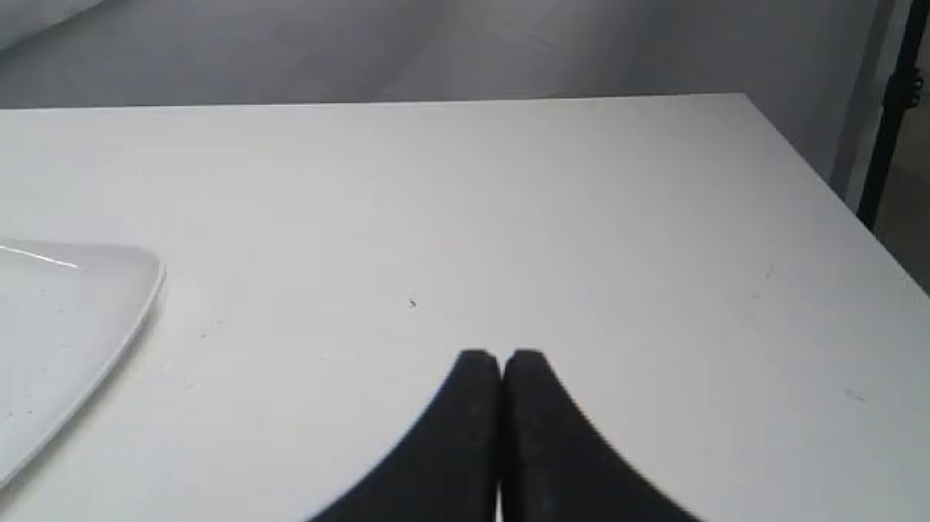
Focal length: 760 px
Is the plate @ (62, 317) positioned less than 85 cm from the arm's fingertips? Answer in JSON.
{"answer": true}

